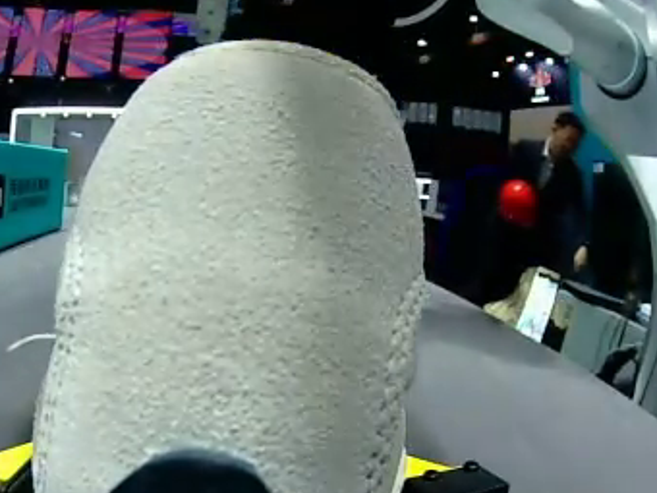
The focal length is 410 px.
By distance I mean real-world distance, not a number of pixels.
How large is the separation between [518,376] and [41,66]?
5835mm

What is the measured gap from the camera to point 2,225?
387 millimetres

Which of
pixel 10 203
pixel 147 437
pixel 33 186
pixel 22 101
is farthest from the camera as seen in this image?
pixel 22 101

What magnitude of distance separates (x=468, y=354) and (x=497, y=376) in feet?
0.137

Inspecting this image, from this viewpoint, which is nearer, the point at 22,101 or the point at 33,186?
the point at 33,186

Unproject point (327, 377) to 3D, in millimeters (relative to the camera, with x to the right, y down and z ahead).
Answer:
(0, 17, 52)

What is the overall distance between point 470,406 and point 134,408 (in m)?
0.228

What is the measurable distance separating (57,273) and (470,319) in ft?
1.482

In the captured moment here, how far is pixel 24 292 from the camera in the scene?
0.268m

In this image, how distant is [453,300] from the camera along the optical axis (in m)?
0.539

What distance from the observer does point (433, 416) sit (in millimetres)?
209

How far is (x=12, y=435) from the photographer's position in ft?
0.365

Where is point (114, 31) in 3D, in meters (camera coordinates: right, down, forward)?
(-2.628, -3.053, 4.473)

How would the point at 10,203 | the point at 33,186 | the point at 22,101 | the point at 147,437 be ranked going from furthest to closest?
the point at 22,101 → the point at 33,186 → the point at 10,203 → the point at 147,437

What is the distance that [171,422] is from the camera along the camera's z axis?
0.045m

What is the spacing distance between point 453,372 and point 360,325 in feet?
0.836

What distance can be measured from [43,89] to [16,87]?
38.1 centimetres

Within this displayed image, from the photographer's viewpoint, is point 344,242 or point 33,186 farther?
point 33,186

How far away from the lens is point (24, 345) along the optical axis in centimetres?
18.6

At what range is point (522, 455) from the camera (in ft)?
0.589

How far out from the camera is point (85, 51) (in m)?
4.320

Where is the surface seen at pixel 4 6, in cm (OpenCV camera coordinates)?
(-382.9, -343.8, 343.2)

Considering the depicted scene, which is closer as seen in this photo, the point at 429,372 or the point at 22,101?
the point at 429,372
